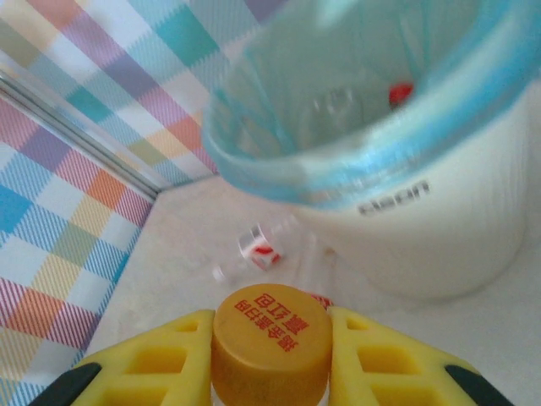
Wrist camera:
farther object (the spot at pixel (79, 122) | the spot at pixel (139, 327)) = spot at pixel (79, 122)
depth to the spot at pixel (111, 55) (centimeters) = 64.2
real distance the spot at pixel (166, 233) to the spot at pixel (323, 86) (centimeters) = 57.3
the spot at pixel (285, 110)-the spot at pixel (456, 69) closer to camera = spot at pixel (456, 69)
